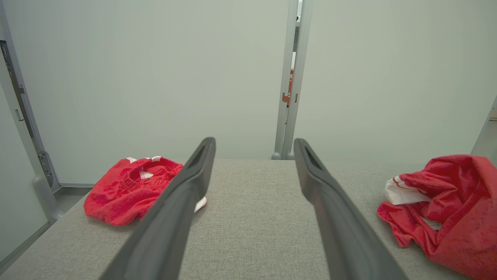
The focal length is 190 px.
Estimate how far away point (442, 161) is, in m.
0.26
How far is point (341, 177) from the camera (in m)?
0.43
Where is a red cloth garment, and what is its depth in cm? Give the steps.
Position in the image: (456, 180)
Edges: (437, 158), (437, 262)
Size in the image = 262 − 158 = 104 px
Physical size ≈ 14.0 cm
Depth = focal length × physical size / size in the image = 190 × 14.0 / 104 = 25.6 cm
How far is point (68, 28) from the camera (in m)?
0.61
